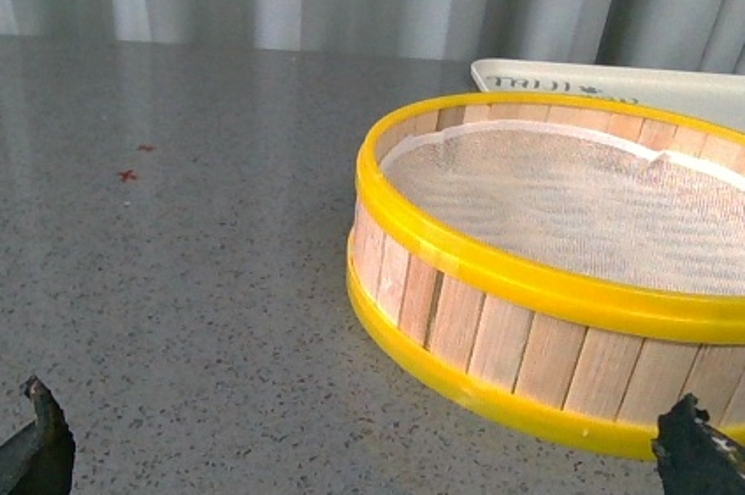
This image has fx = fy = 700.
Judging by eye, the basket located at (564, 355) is 236 millimetres from the camera.
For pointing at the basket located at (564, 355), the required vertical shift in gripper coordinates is down.
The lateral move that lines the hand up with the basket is 82 millimetres right.
